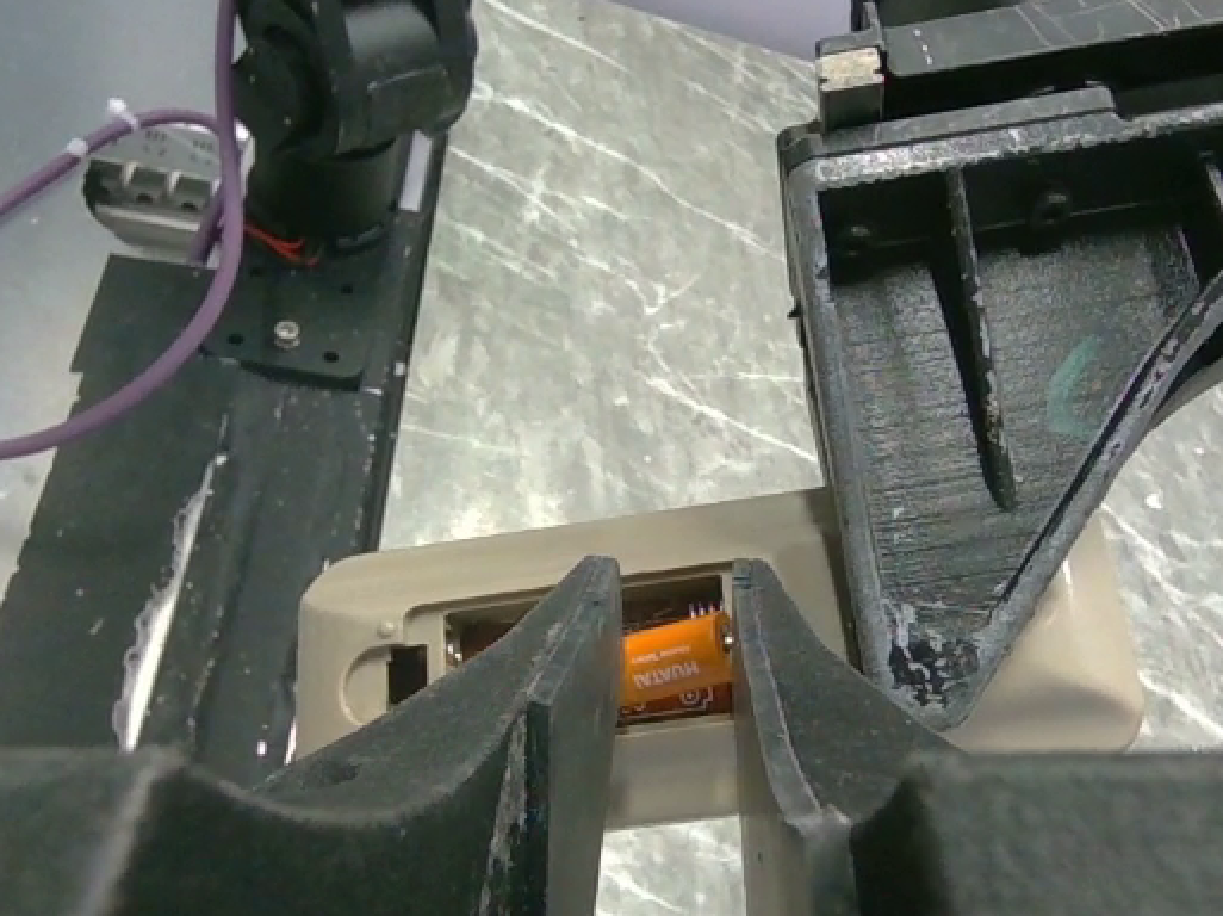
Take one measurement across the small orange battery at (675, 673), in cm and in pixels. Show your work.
True size: about 1.4 cm
Edges: (670, 623), (680, 713)
Size in pixels = sqrt((680 - 670)^2 + (713 - 623)^2) = 91 px
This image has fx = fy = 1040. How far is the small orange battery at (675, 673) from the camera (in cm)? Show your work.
Distance from the camera = focal length * true size / size in pixels = 1040 * 1.4 / 91 = 16.0 cm
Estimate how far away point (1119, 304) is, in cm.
15.6
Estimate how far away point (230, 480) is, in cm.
42.5
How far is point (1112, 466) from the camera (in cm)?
14.6
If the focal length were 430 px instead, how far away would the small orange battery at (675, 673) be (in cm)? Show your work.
Distance from the camera = focal length * true size / size in pixels = 430 * 1.4 / 91 = 6.6 cm
